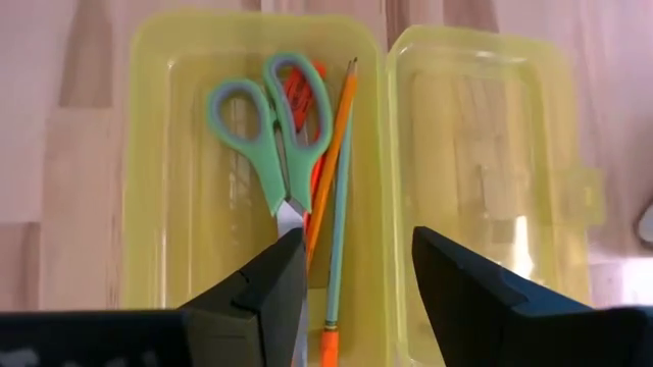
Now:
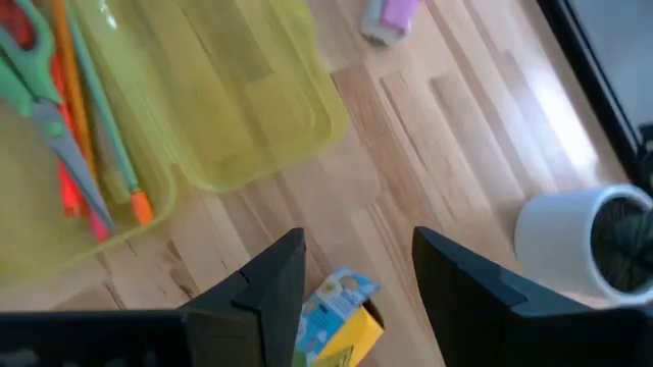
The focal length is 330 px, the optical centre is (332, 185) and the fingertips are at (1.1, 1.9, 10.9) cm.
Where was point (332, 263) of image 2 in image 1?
out of view
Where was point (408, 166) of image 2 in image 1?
out of view
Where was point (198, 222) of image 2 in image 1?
out of view
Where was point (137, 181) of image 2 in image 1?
[336, 319]
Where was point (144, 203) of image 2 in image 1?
[334, 346]
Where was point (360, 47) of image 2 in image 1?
[625, 249]
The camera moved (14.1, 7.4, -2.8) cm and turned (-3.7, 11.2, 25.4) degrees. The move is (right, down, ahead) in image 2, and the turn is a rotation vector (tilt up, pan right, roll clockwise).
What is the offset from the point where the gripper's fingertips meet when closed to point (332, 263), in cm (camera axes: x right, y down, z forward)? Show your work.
In image 1: out of view, so can't triangulate
Depth ≈ 28.4 cm
Right of the camera = (x - centre x) × depth / focal length = (332 - 332) × 28.4 / 330 = 0.0 cm
Down from the camera = (y - centre y) × depth / focal length = (263 - 185) × 28.4 / 330 = 6.7 cm
From the fingertips = (right, down, depth) - fingertips = (0.0, 6.7, 28.4) - (1.1, 1.9, 10.9) = (-1.1, 4.8, 17.5) cm
Between the fingers? no
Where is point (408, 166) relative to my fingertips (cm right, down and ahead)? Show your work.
In image 1: out of view, so can't triangulate
Depth ≈ 31.5 cm
Right of the camera = (x - centre x) × depth / focal length = (408 - 332) × 31.5 / 330 = 7.3 cm
Down from the camera = (y - centre y) × depth / focal length = (166 - 185) × 31.5 / 330 = -1.8 cm
From the fingertips = (right, down, depth) - fingertips = (7.3, -1.8, 31.5) - (1.1, 1.9, 10.9) = (6.2, -3.7, 20.6) cm
Between the fingers? no
